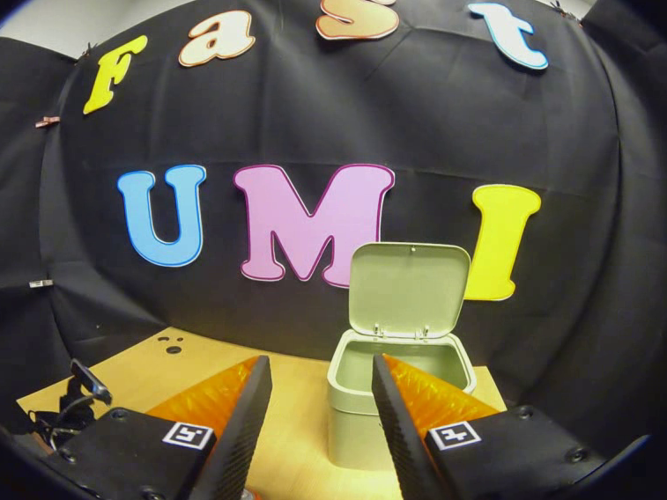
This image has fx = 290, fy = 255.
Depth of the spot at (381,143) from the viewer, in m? 0.519 metres
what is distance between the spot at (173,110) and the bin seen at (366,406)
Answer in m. 0.796 metres
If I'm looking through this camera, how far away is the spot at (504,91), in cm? 43.8 centimetres
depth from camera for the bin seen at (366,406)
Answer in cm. 30.9 centimetres
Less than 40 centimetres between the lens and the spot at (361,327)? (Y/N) N
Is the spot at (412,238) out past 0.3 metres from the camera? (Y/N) Y
